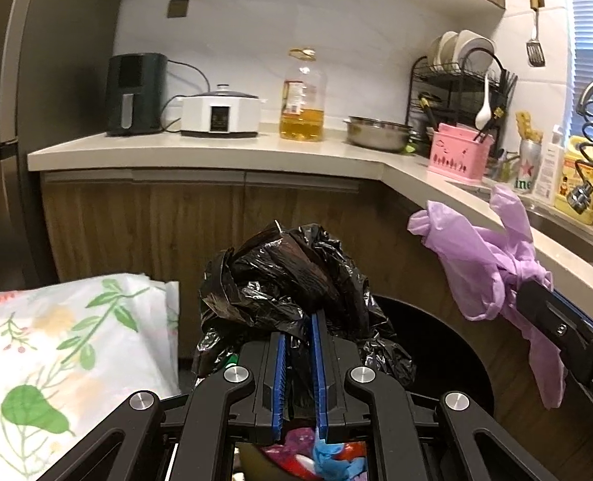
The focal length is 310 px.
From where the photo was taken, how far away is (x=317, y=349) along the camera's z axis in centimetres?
9.1

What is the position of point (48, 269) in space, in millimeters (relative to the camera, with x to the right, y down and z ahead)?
(-783, 91, 729)

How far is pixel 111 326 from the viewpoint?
0.327 metres

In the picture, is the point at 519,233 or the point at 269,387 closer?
the point at 269,387

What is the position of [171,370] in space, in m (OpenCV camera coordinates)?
(-0.151, 0.156, 0.324)

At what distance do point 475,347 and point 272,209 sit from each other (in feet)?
1.852

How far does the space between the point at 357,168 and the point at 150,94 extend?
758 millimetres

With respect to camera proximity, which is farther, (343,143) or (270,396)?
(343,143)

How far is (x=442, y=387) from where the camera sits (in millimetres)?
261

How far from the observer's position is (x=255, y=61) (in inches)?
42.68

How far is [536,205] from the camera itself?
69.1cm

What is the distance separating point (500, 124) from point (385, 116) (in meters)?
0.521

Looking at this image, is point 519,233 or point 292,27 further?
point 292,27

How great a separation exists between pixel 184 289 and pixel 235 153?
1.363 feet

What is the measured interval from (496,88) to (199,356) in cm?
122.2

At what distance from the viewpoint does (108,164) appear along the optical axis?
2.123ft

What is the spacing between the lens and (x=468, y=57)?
0.801 metres

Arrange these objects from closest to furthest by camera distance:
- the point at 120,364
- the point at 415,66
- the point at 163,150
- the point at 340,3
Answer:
the point at 120,364, the point at 163,150, the point at 340,3, the point at 415,66

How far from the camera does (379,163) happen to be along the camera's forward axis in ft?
2.400

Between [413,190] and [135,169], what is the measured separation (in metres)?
0.650

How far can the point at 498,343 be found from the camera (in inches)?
13.78

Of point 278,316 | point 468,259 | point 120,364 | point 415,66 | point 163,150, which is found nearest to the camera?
point 278,316

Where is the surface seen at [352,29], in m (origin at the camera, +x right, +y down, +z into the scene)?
(0.241, -0.909, 1.074)
